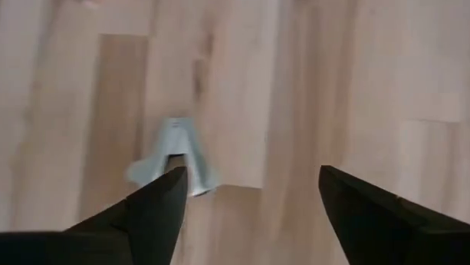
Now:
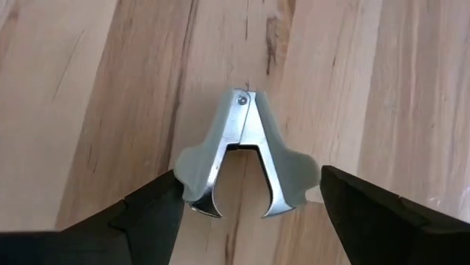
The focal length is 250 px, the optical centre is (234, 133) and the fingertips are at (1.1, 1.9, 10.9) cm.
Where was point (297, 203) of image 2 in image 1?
[211, 187]
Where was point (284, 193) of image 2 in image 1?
[200, 181]
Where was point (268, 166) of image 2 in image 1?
[192, 165]
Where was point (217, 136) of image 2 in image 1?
[160, 150]
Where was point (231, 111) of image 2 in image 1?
[168, 133]
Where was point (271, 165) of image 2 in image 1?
[193, 165]
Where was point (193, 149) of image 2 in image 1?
[141, 162]
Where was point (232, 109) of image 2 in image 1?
[169, 132]
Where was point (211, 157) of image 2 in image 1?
[155, 163]
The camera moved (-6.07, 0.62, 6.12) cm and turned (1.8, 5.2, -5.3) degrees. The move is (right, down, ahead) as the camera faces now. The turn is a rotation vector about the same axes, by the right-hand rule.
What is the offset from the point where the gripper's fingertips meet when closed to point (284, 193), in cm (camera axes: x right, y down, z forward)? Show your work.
Match in image 1: (200, 181)
Lens distortion: small
With the camera's turn undone = (200, 181) rotated by (-1.8, -5.2, 5.3) degrees = (171, 186)
Parallax in x = 171 − 284 = -113 px
Pixels from centre = 171 − 234 = -63 px
Depth = (focal length × move right − pixels from centre × move ahead) / parallax = (250 × (-6.07) − (-63) × 6.12) / (-113) = (-1517.5 − (-385.56)) / (-113) = -1131.94 / (-113) = 10.0 cm
Right of the camera = (x − centre x) × depth / focal length = (284 − 234) × 10.0 / 250 = 2.0 cm
Down from the camera = (y − centre y) × depth / focal length = (193 − 133) × 10.0 / 250 = 2.4 cm
From the fingertips = (right, down, depth) − fingertips = (2.0, 2.4, 10.0) − (1.1, 1.9, 10.9) = (0.9, 0.5, -0.9) cm
Between the fingers? yes
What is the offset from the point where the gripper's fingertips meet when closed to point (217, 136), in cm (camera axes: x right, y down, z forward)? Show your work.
Match in image 1: (160, 150)
Lens distortion: small
With the camera's turn undone = (160, 150) rotated by (-1.8, -5.2, 5.3) degrees = (133, 150)
Parallax in x = 133 − 217 = -84 px
Pixels from centre = 133 − 234 = -101 px
Depth = (focal length × move right − pixels from centre × move ahead) / parallax = (250 × (-6.07) − (-101) × 6.12) / (-84) = (-1517.5 − (-618.12)) / (-84) = -899.38 / (-84) = 10.7 cm
Right of the camera = (x − centre x) × depth / focal length = (217 − 234) × 10.7 / 250 = -0.7 cm
Down from the camera = (y − centre y) × depth / focal length = (136 − 133) × 10.7 / 250 = 0.1 cm
From the fingertips = (right, down, depth) − fingertips = (-0.7, 0.1, 10.7) − (1.1, 1.9, 10.9) = (-1.8, -1.8, -0.2) cm
Between the fingers? maybe
